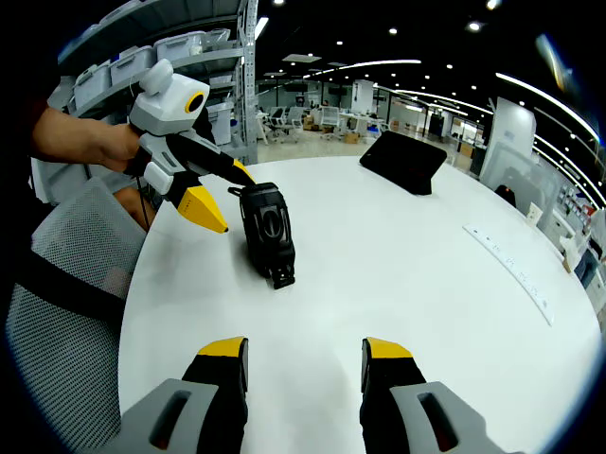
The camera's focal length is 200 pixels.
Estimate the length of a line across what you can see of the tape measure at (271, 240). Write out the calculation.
Actual size: about 11.5 cm
Edges: (253, 185), (286, 285)
Apparent size = sqrt((286 - 253)^2 + (285 - 185)^2) = 105 px
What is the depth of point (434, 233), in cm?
29.5
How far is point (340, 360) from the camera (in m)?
0.149
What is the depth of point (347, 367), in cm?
14.3
